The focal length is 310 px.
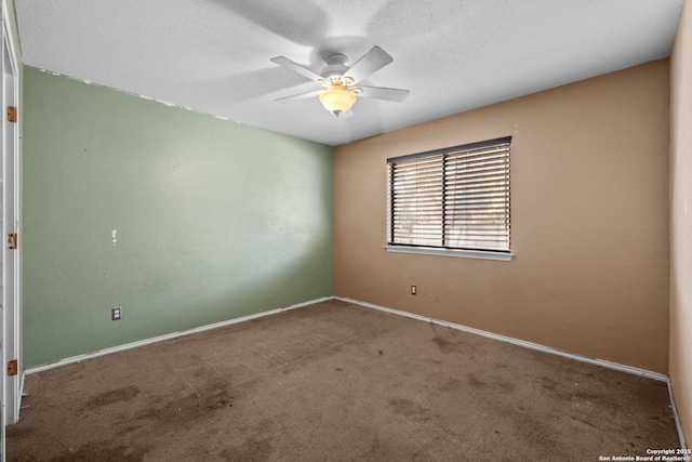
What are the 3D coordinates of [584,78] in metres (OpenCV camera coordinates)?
(2.04, -1.30, 2.70)

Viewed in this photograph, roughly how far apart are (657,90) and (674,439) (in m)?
2.39

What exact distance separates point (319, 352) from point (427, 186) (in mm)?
2322

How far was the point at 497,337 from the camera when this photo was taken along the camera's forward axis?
3.27 metres

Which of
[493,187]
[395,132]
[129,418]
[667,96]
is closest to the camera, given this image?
[129,418]

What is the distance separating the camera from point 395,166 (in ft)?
14.0

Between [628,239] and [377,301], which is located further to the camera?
[377,301]

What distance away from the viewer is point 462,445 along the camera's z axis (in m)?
1.72

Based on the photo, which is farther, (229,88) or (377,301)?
(377,301)

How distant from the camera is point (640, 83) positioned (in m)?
2.46

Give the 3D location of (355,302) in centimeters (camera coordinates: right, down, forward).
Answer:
(14, 107, 472)

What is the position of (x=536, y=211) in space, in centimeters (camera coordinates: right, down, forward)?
(182, -19, 301)

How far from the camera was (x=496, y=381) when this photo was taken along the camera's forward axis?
2398 millimetres

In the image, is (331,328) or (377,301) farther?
(377,301)

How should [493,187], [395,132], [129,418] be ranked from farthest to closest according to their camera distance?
[395,132], [493,187], [129,418]

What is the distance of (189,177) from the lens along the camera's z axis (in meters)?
3.45

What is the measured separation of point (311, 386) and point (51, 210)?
2.58 metres

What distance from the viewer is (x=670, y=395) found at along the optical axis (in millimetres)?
2180

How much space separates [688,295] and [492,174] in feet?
6.30

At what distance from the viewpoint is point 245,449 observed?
66.5 inches

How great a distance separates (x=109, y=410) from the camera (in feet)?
6.67

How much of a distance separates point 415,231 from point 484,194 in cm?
98

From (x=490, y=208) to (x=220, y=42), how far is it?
2.89 metres
